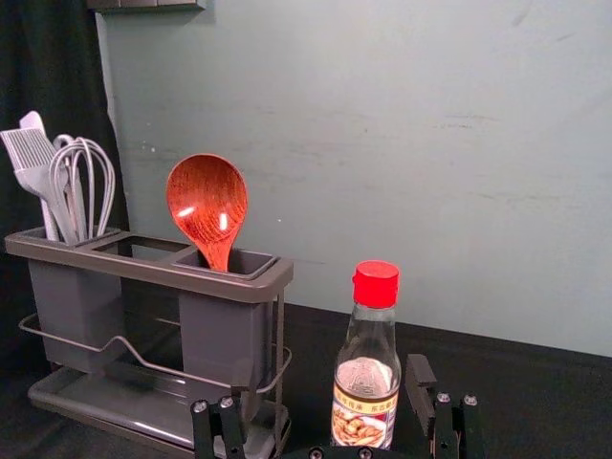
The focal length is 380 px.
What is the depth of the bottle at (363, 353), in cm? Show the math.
Actual size ≈ 3.9 cm
Endpoints: (339, 351), (398, 357)
Size in the image = sqrt((398 - 339)^2 + (357 - 351)^2) = 59 px
Distance = focal length * actual size / size in the image = 380 * 3.9 / 59 = 25.1 cm
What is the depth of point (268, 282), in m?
0.243
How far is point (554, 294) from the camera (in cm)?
73.7
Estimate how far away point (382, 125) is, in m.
0.743
